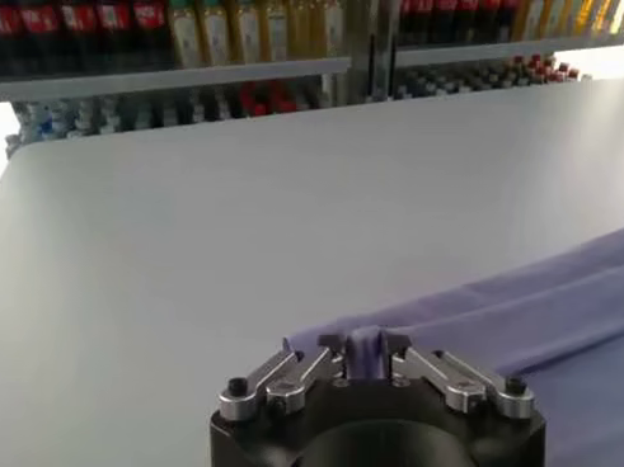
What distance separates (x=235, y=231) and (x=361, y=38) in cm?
83.4

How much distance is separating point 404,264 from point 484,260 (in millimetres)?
71

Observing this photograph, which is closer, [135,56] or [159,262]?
[159,262]

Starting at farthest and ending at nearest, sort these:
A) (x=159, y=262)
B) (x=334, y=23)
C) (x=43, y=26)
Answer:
(x=334, y=23) > (x=43, y=26) > (x=159, y=262)

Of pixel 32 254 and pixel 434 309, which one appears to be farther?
pixel 32 254

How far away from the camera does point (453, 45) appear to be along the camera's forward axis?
3.865 feet

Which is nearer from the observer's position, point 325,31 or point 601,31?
point 325,31

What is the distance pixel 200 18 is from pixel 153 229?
2.544 feet

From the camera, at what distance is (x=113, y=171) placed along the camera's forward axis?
0.484m

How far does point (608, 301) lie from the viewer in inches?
11.27

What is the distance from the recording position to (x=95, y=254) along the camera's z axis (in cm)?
37.3

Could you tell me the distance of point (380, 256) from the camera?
364 mm

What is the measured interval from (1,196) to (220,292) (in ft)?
0.934

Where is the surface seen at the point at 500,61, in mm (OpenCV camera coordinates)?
(681, -622, 1480)

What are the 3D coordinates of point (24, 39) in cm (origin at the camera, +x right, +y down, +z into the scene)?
(-60.5, -40.8, 92.2)

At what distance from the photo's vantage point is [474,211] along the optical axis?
0.416 m

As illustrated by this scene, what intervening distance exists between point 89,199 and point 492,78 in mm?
1379

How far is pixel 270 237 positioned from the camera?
388 mm

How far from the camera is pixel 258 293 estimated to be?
0.332 metres

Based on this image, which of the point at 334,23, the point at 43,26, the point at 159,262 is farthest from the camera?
the point at 334,23

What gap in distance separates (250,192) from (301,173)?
6.6 cm

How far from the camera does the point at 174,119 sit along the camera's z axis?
45.81 inches

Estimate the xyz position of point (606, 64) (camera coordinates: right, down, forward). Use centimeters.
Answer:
(125.7, -72.3, 171.1)
